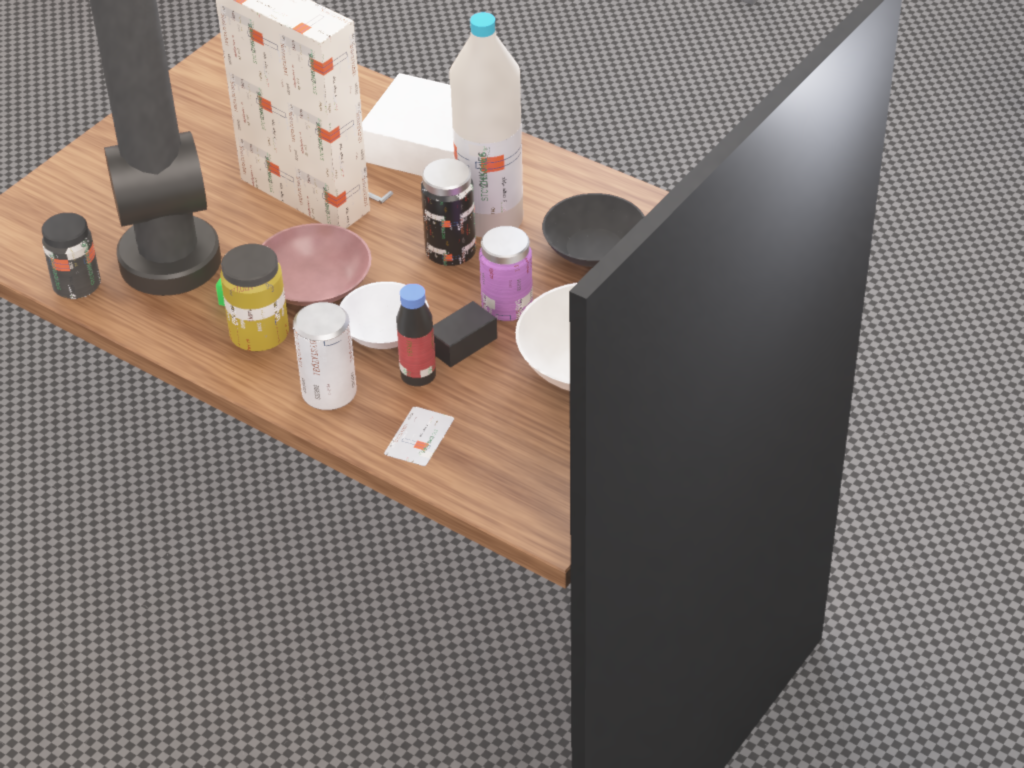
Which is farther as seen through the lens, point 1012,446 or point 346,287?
point 1012,446

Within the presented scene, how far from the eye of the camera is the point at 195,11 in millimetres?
4489

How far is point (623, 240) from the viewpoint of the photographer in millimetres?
2096

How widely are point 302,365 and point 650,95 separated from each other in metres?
1.89

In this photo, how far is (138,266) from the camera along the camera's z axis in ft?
8.84

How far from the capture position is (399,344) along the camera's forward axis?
2.54 meters

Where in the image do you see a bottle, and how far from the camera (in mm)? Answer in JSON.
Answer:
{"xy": [415, 337], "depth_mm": 2518}

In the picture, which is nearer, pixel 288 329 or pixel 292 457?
pixel 288 329

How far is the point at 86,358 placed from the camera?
3724 mm

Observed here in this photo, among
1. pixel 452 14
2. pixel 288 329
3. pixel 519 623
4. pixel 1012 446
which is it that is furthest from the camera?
pixel 452 14

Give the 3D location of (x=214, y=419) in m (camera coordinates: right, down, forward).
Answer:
(-0.507, 0.060, 3.607)

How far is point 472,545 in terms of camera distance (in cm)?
338.9

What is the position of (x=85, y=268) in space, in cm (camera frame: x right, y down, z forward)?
(-53.8, -14.6, 267.1)

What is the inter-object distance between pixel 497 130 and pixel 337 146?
0.21 metres

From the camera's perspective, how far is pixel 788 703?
10.335ft

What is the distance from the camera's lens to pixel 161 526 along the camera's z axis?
3433mm

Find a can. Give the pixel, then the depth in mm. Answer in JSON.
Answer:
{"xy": [325, 356], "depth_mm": 2481}

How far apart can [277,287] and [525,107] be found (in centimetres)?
173.4

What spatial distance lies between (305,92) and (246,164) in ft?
0.72
